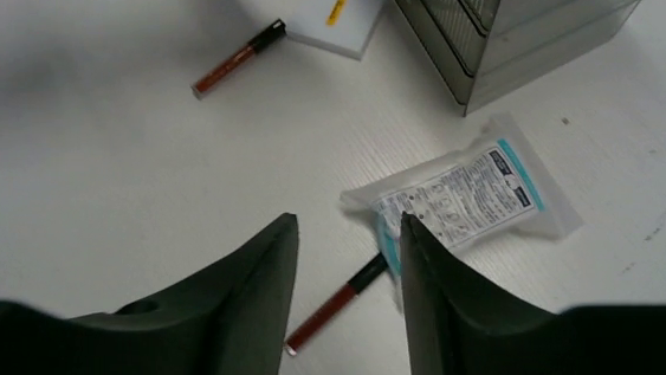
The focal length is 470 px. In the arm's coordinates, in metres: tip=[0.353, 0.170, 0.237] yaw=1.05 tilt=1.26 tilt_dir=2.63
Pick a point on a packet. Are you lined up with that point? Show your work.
Packet: pixel (463, 195)
Going straight down, the gripper lands at: (371, 301)
Error right in the image ≈ 0.066 m
Error up in the image ≈ 0.069 m
Image right, in the arm's axes = (cos(yaw), sin(yaw)) = (cos(1.05), sin(1.05)) = (0.498, 0.867)
Image up, in the arm's axes = (-sin(yaw), cos(yaw)) = (-0.867, 0.498)
Move = error right × image right + error up × image up = 0.066 × (0.498, 0.867) + 0.069 × (-0.867, 0.498) = (-0.027, 0.092) m
Target = tip + move = (0.353, 0.170) + (-0.027, 0.092) = (0.326, 0.262) m
Length of the move = √((-0.027)² + 0.092²) = 0.096 m
Lined up (within 0.02 m)? 0.096 ≥ 0.02, so no
